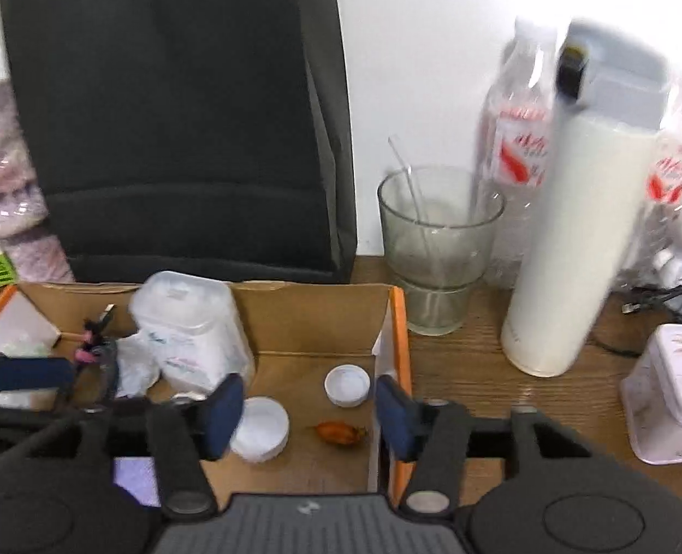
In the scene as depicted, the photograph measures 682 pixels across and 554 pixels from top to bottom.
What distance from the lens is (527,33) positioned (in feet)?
0.768

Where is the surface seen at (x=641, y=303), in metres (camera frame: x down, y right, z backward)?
(0.023, 0.285, -0.305)

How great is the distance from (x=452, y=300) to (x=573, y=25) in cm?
19.9

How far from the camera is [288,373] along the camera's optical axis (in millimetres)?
286

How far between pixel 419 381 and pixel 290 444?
0.100 meters

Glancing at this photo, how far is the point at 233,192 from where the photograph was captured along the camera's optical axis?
0.253 metres

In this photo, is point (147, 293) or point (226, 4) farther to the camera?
point (147, 293)

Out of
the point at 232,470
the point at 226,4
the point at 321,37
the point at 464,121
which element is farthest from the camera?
the point at 464,121

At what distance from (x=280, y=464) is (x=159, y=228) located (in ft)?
0.621

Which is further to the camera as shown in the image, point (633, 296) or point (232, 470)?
point (633, 296)

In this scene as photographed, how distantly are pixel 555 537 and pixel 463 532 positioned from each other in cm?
1.4

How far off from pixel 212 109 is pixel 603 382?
335 mm

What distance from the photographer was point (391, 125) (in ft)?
1.048

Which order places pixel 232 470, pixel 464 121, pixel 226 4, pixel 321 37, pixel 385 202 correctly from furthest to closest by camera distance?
pixel 464 121
pixel 385 202
pixel 232 470
pixel 321 37
pixel 226 4

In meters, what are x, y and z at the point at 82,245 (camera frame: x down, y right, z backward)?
(-0.029, -0.227, -0.305)

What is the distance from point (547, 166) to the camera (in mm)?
202

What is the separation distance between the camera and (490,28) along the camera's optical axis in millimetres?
253

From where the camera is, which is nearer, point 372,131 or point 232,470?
point 232,470

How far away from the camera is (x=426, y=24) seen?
10.26 inches

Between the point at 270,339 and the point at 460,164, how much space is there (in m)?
0.214

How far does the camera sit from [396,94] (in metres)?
0.302

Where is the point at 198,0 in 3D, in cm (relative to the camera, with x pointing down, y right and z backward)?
(-15.4, -7.6, -17.6)

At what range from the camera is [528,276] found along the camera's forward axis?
242 mm
